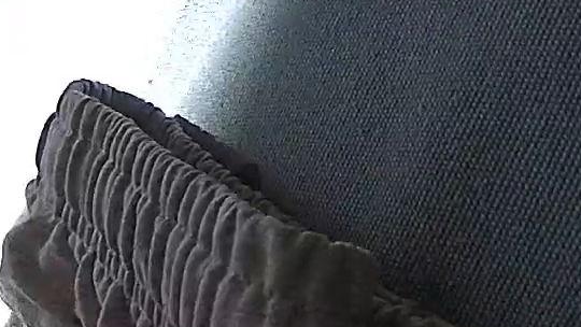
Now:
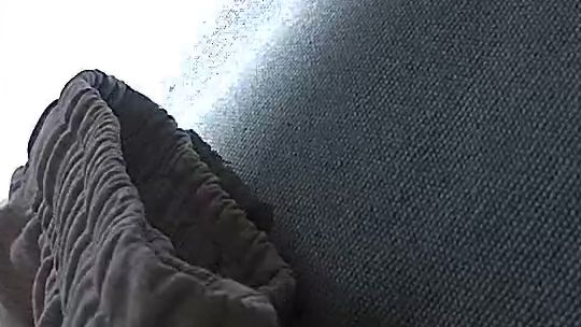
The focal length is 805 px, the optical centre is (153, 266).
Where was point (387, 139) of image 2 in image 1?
[343, 83]
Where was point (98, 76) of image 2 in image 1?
[87, 85]
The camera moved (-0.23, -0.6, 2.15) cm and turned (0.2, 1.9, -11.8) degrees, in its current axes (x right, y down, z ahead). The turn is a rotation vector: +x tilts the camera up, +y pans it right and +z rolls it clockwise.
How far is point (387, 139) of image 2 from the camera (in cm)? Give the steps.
Same point in image 1: (343, 83)
Lens distortion: too large to triangulate
Depth by eye ≈ 15.6 cm
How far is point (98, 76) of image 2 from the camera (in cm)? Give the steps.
Same point in image 1: (87, 85)
Lens distortion: small
Corrected for the turn = (87, 85) rotated by (-0.2, -1.9, 11.8) degrees = (99, 75)
Disparity in x = 99 − 98 = 1 px, too small to triangulate
Depth by eye ≈ 17.1 cm
